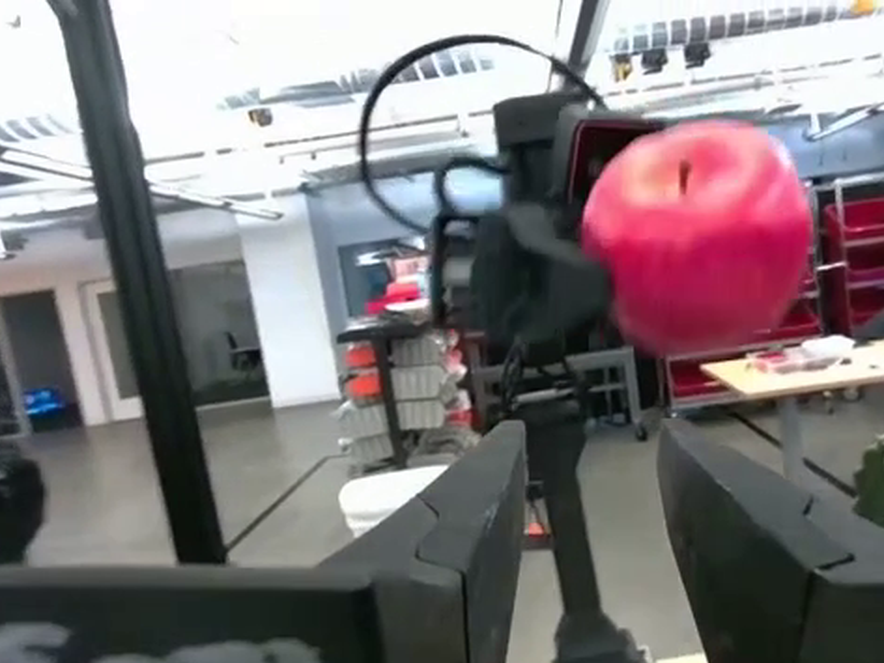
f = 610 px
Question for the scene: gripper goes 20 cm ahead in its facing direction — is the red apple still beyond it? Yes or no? No
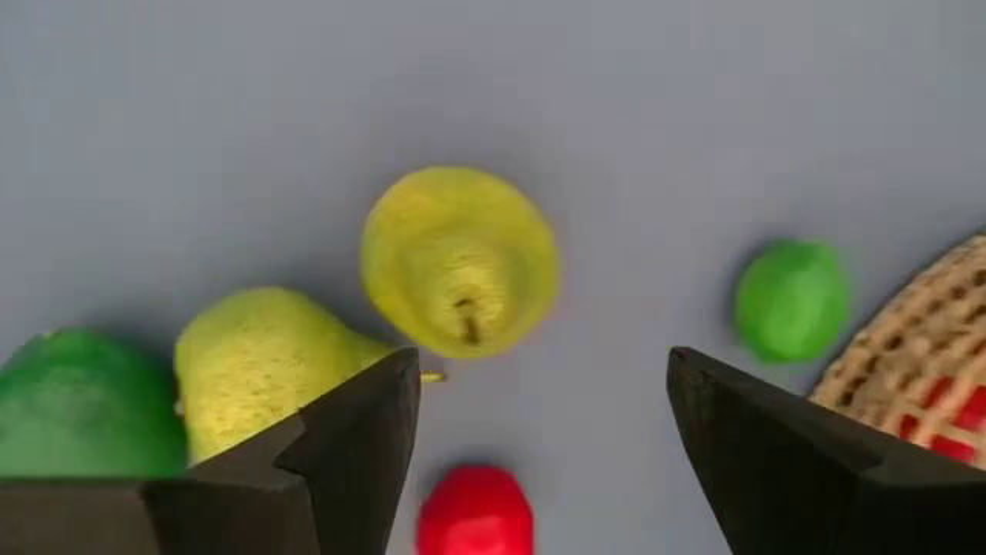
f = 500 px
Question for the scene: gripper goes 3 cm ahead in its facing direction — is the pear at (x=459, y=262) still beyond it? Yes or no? Yes
